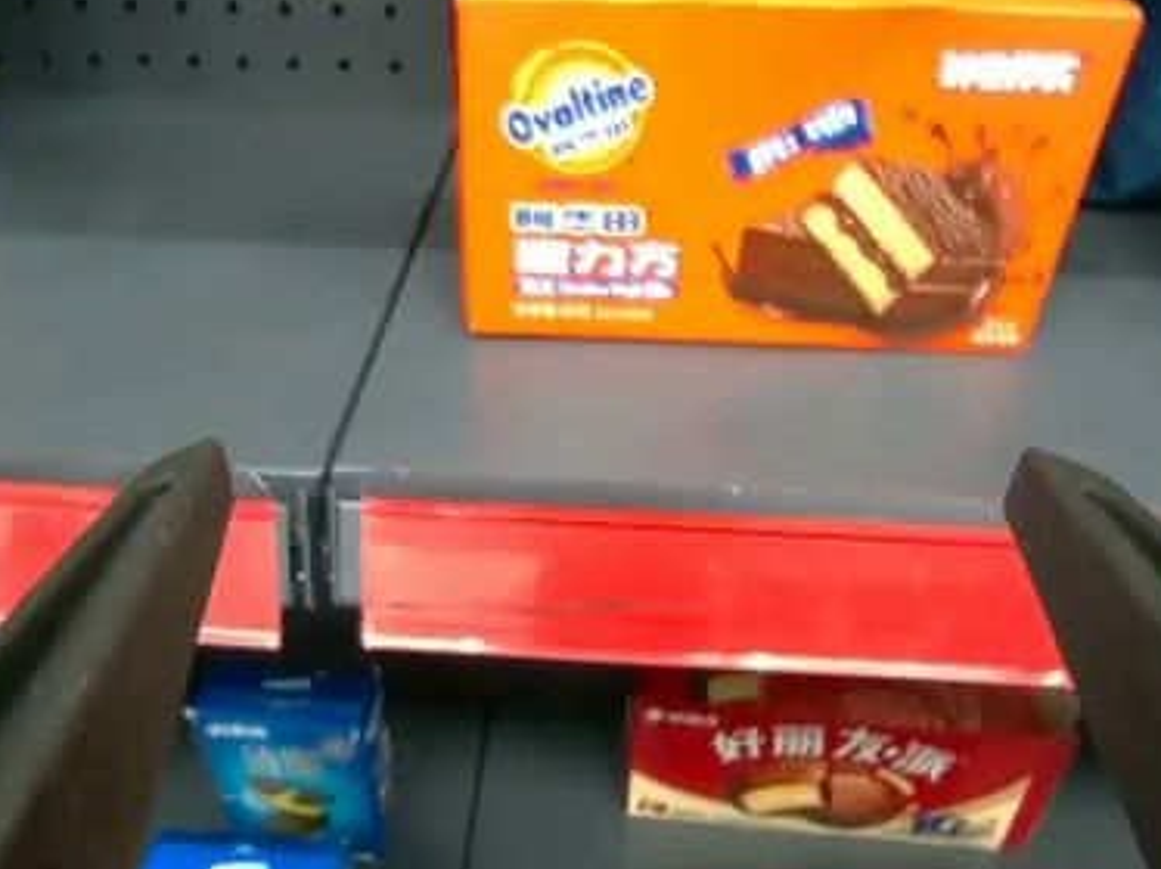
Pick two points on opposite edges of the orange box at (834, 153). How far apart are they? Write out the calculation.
Physical span ≈ 18.3 cm
Edge pixels: (459, 143), (1086, 161)
Apparent span = √((1086 - 459)² + (161 - 143)²) = 627 px
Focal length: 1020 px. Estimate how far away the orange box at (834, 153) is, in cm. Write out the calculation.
Depth = focal length × physical span / apparent span = 1020 × 18.3 / 627 = 29.8 cm
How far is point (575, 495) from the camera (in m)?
0.271
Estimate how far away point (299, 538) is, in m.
0.278
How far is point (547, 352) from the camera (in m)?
0.323
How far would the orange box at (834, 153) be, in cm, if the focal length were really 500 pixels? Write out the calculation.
Depth = focal length × physical span / apparent span = 500 × 18.3 / 627 = 14.6 cm
